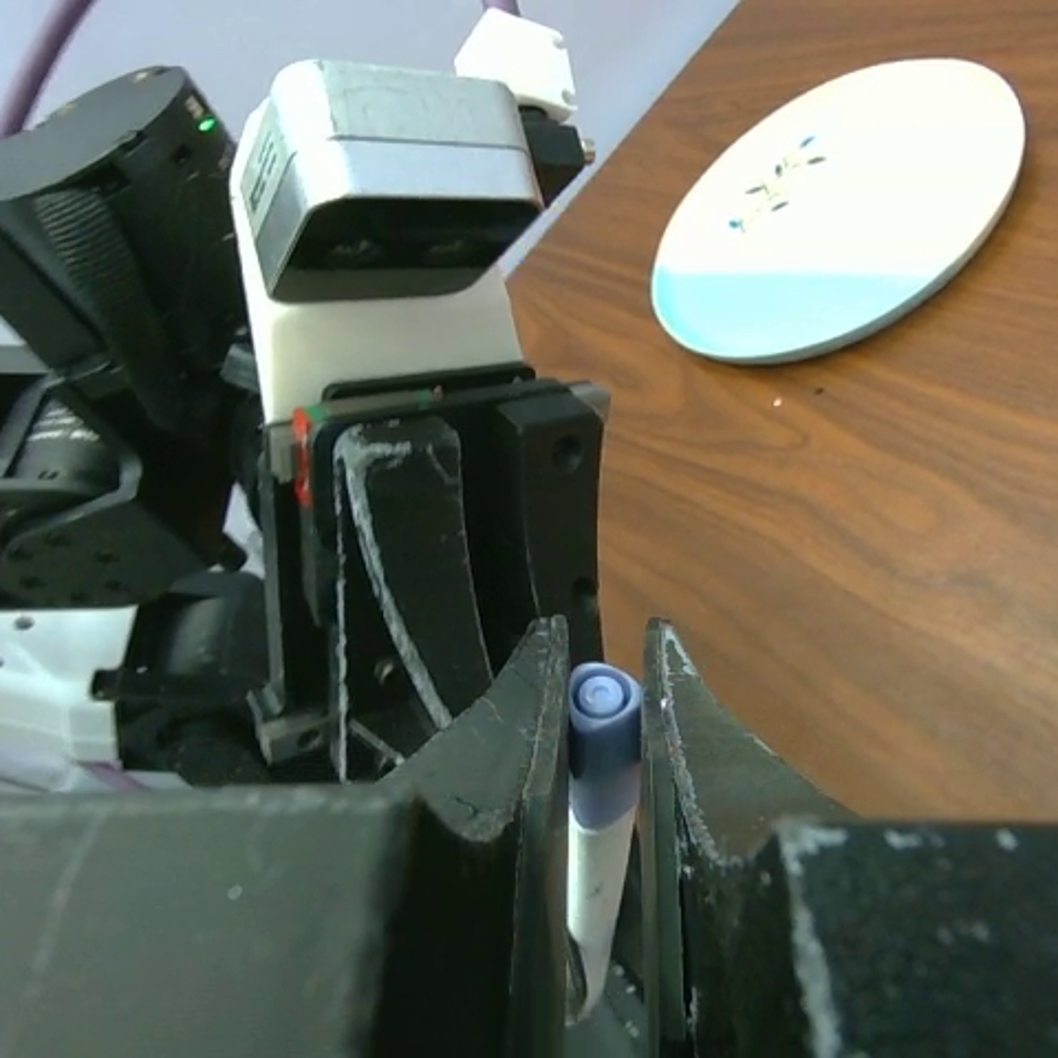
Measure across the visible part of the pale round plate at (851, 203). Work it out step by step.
Real size ≈ 20.3 cm
Edge pixels: (667, 328), (1015, 96)
Apparent size = √((1015 − 667)² + (328 − 96)²) = 418 px
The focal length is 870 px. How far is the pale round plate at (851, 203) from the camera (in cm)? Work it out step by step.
Depth = focal length × real size ÷ apparent size = 870 × 20.3 ÷ 418 = 42.3 cm
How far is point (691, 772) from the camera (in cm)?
8.4
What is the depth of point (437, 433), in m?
0.167
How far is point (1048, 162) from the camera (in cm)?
40.3
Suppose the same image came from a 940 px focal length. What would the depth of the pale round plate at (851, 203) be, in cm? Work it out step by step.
Depth = focal length × real size ÷ apparent size = 940 × 20.3 ÷ 418 = 45.7 cm
